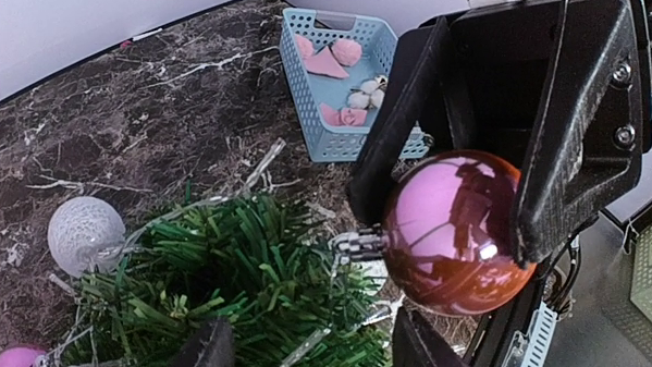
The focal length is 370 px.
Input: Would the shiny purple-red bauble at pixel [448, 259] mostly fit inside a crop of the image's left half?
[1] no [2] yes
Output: [1] no
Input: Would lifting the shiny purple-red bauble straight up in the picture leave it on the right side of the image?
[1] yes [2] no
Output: [1] yes
